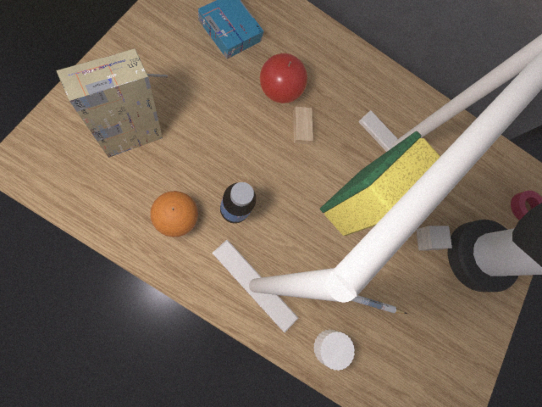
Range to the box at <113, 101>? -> It's about 41.8 cm away.
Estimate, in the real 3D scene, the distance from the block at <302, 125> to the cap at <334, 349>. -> Estimated: 35.5 cm.
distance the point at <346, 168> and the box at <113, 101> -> roughly 38.0 cm
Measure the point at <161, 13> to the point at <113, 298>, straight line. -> Best guess: 82.0 cm.
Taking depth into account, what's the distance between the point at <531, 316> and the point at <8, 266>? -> Around 178.3 cm, point to point.
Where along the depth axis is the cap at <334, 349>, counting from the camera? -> Close to 52.2 cm.
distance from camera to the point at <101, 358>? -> Somewhere near 104.5 cm.
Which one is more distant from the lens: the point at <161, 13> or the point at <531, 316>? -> the point at <531, 316>
